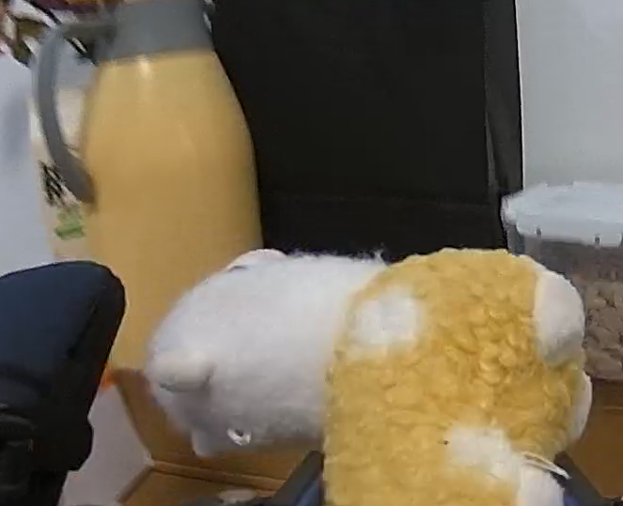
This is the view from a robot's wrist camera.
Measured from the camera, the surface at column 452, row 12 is 47.3 cm away.
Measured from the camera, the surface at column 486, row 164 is 49.3 cm away.
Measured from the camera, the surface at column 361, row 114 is 53.7 cm away.
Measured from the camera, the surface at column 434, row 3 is 47.8 cm away.
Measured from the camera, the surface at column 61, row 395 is 20.8 cm away.
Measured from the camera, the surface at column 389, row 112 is 52.4 cm away.
